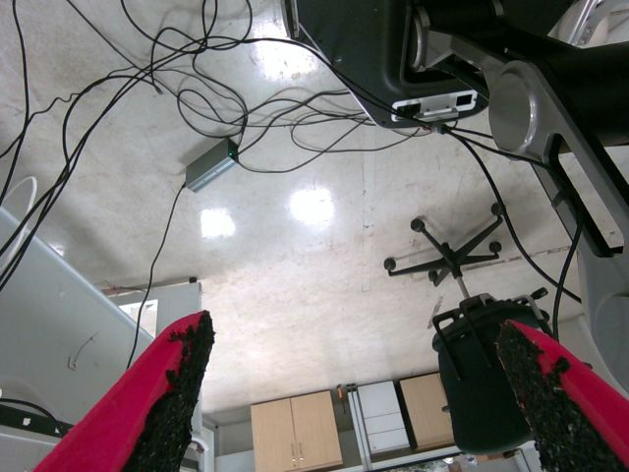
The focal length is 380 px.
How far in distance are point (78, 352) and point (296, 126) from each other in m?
0.969

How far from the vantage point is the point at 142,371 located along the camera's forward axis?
0.072 meters

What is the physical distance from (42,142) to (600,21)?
5.424ft

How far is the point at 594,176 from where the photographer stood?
0.368 metres

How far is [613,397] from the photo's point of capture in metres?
0.079

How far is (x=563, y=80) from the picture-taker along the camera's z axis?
0.419 m

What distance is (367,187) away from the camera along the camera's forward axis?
64.31 inches

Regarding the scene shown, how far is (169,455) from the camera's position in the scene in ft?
0.289

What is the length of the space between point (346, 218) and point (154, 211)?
828mm

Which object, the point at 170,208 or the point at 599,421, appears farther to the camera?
the point at 170,208

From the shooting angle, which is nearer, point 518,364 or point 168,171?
point 518,364

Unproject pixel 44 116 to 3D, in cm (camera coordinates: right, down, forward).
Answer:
(-82.4, -36.7, 112.8)

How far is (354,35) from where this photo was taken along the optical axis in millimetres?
793

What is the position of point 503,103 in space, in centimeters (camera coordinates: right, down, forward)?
(23.3, -17.3, 48.5)

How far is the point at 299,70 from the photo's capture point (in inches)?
45.31

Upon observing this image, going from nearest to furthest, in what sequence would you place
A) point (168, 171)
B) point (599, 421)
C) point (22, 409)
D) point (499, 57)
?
point (599, 421)
point (499, 57)
point (22, 409)
point (168, 171)

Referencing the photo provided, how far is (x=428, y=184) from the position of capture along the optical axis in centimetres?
168.3

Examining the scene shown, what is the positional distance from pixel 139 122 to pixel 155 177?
243mm

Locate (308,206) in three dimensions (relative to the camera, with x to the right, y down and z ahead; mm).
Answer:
(-56, -146, 1669)

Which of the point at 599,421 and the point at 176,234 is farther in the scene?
the point at 176,234

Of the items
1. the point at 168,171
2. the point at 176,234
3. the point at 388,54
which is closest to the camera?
the point at 388,54

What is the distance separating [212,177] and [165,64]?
37.0 cm

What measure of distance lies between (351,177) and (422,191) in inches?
14.29
